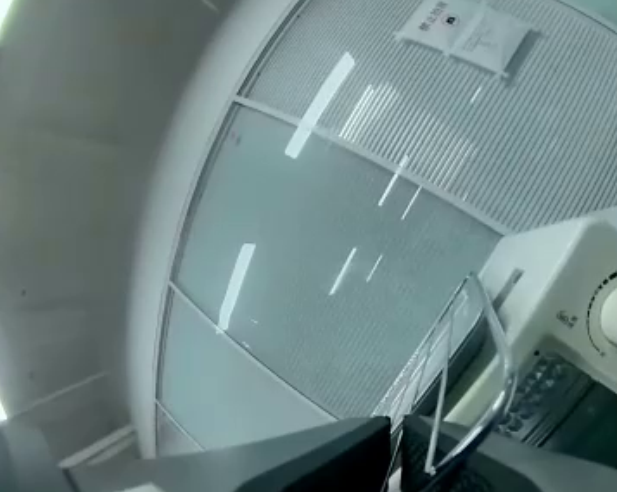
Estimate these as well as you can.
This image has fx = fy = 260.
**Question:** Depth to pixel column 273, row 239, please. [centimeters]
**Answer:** About 124 centimeters.

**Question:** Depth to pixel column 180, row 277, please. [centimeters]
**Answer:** About 167 centimeters.

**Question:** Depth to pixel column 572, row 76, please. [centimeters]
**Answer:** About 56 centimeters.

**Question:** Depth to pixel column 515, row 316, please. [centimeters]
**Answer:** About 11 centimeters.

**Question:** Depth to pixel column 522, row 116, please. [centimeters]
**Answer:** About 67 centimeters.

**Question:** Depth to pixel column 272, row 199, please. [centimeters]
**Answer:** About 125 centimeters.

